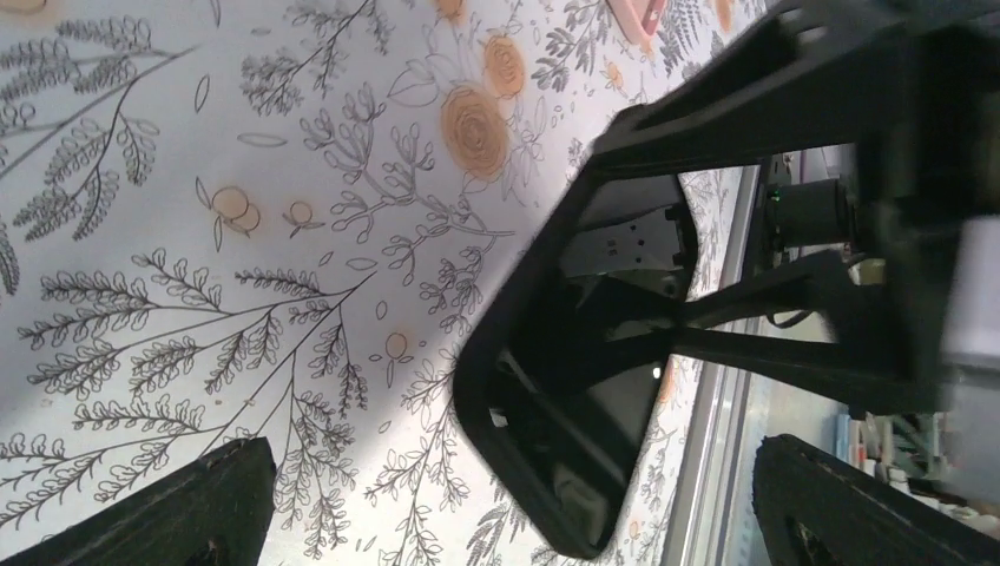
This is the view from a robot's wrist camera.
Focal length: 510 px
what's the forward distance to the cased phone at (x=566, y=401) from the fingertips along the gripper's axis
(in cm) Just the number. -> 3.9
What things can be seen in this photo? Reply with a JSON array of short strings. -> ["glossy black phone-like object", "black gripper", "white tablecloth with leaf and flower print", "pink object partly in view", "blurry background clutter"]
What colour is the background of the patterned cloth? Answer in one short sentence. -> The cloth has a white background.
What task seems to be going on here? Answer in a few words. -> Gripping a black phone-like object
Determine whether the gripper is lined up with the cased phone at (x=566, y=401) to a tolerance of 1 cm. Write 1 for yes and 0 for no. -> 0
